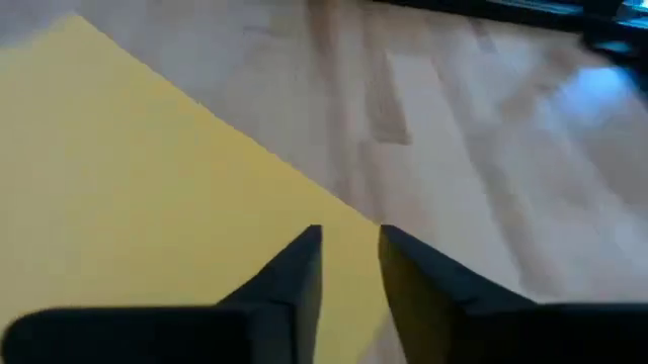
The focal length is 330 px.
Question: how far between the surface at [544, 103] and the surface at [68, 19]
No need to be exact. Say it as you would aloud.
Answer: Thirty-nine centimetres

Question: Tell me how far into the scene the surface at [68, 19] sits, measured from the camera. No need to be exact. Say it as you would aloud.
Answer: Twenty-five centimetres

Question: Of the surface at [360, 307] and the surface at [619, 273], which sits deeper in the scene?
Answer: The surface at [619, 273]

Question: how far is it the surface at [360, 307] to the surface at [312, 246]
No need to be exact. Say it as you would aloud.
Answer: Nine centimetres

Question: Taking 4 centimetres as the threshold, is the surface at [312, 246] beyond it from the camera?
Answer: Yes

